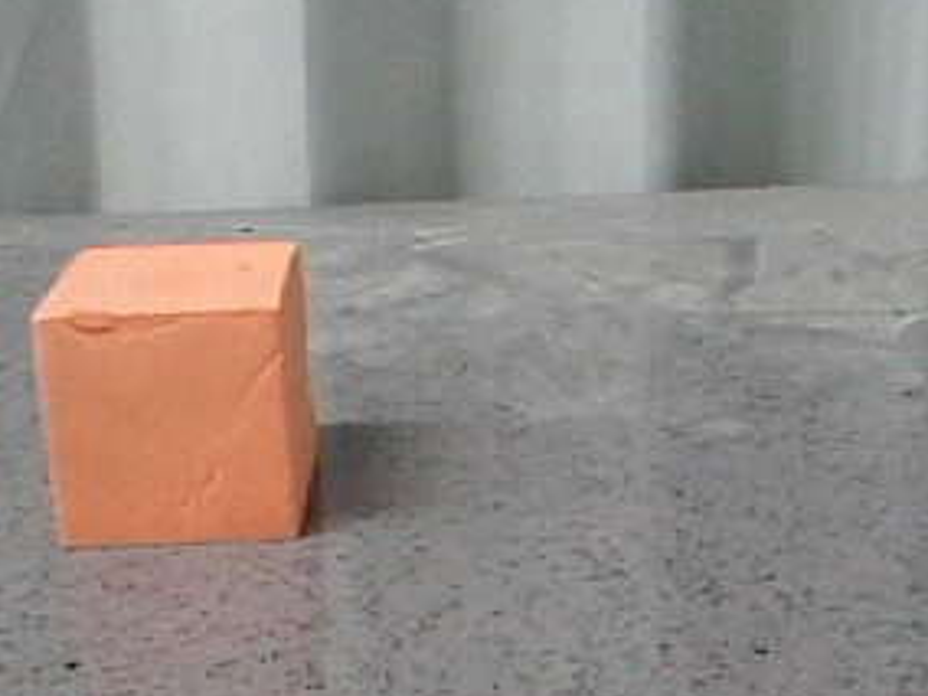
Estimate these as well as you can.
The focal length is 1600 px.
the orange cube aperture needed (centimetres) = 6.5
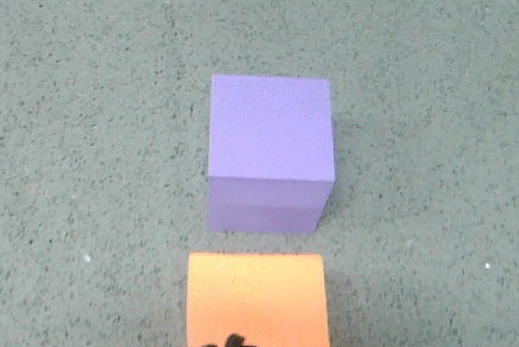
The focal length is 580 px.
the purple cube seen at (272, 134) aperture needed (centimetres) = 6.1
